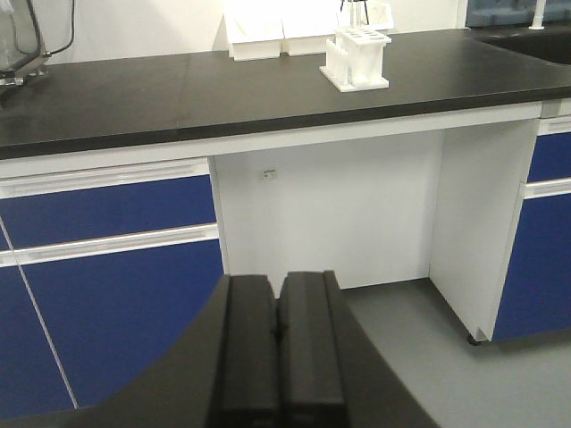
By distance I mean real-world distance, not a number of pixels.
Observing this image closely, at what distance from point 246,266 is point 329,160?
0.430 meters

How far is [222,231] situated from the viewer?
1.076m

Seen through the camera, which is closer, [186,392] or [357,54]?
[186,392]

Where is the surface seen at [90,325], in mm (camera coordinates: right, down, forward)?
(-422, 242, 963)

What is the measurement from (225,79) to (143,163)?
13.93 inches

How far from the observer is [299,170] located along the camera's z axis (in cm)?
126.5

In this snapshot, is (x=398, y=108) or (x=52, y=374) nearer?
(x=398, y=108)

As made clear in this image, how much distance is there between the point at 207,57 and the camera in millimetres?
1310

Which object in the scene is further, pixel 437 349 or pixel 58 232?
pixel 437 349

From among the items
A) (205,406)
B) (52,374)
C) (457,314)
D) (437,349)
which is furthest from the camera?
(457,314)

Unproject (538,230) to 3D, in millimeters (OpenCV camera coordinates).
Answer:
(577, 38, 1031)

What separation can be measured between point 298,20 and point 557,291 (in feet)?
3.511

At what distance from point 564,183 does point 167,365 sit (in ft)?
3.595

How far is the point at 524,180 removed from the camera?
0.965 metres

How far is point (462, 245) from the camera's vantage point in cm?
127.3

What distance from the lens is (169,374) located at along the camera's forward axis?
2.94 inches

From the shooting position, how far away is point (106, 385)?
105.3 centimetres

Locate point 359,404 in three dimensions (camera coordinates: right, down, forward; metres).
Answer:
(0.011, 0.029, 0.070)

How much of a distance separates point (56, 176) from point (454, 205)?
3.364 ft

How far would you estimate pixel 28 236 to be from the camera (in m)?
0.844

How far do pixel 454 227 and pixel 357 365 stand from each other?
1315 mm

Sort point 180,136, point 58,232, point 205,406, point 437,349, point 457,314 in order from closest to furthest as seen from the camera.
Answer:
point 205,406, point 180,136, point 58,232, point 437,349, point 457,314

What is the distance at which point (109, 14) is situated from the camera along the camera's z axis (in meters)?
1.319
